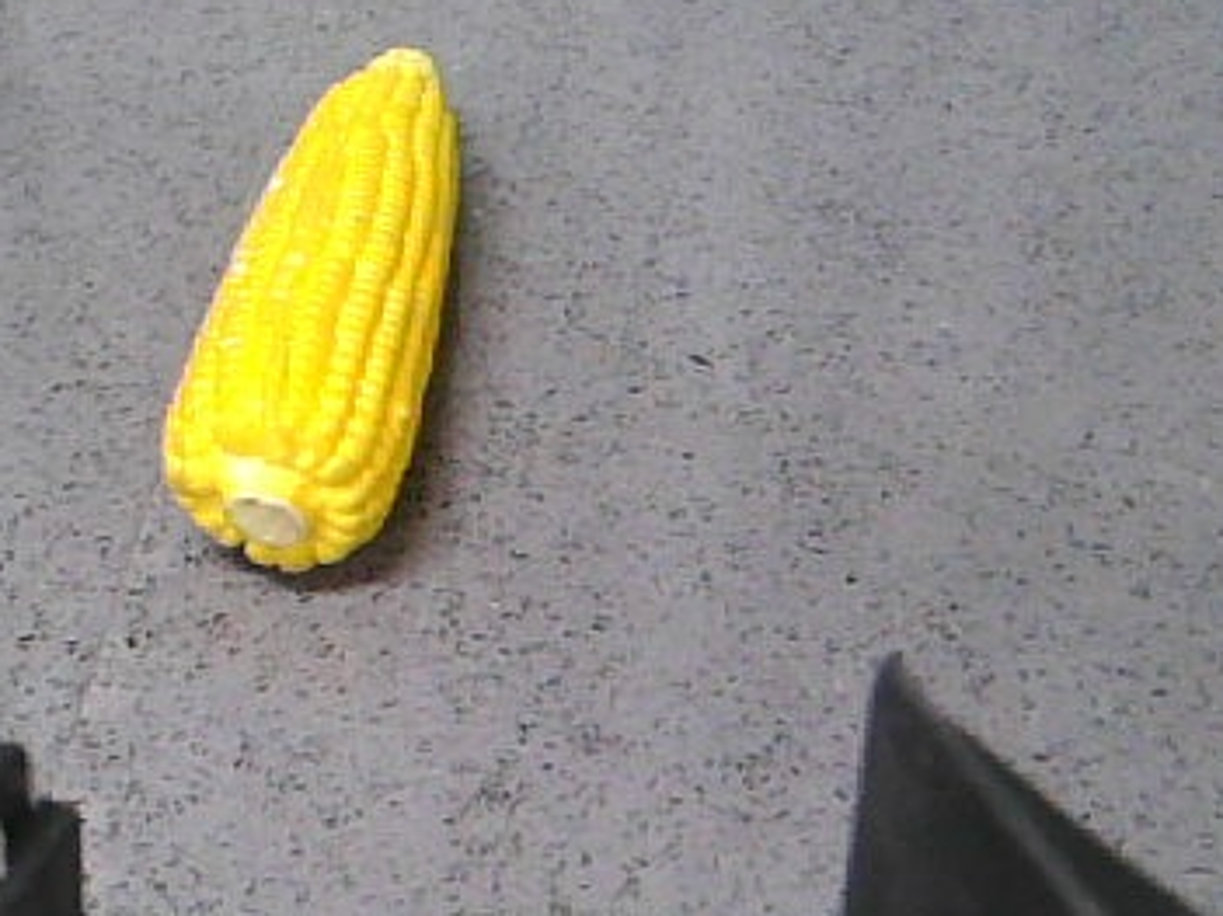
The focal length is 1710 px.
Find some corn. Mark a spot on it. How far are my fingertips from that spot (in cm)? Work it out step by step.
Where the fingertips would meet: at (465, 858), depth ~ 11.7 cm
Corn: at (287, 444), depth ~ 34.4 cm
Forward = object depth - fingertip depth = 34.4 - 11.7 = 22.7 cm
Right of the fingertips ~ -3.0 cm
Down from the fingertips ~ -2.1 cm
Total distance = sqrt(forward**2 + right**2 + down**2) = sqrt(22.7**2 + (-3.0)**2 + (-2.1)**2) = 23.0 cm
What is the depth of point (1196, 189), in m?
0.467
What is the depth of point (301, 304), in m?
0.367
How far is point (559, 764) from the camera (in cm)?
33.4
